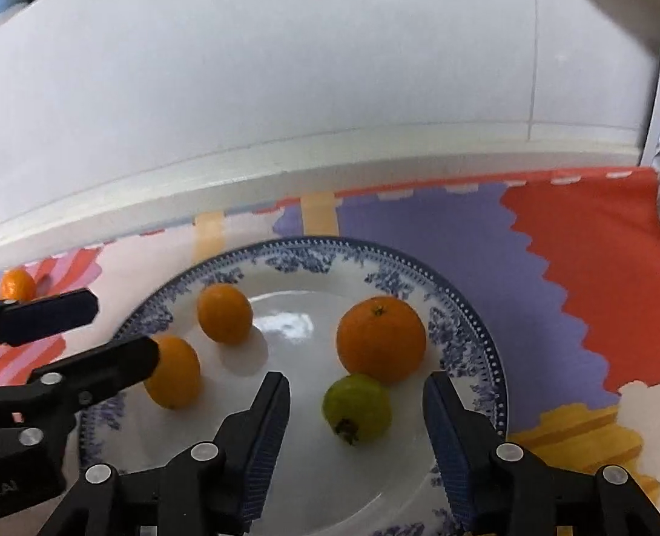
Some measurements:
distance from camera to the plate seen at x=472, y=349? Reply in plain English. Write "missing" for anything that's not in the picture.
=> Along the camera's viewing axis, the plate seen at x=472, y=349 is 164 mm out.
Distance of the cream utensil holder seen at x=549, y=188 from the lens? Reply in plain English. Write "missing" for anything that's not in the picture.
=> missing
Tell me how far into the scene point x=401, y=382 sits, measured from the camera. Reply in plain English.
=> Point x=401, y=382 appears at a camera distance of 165 mm.
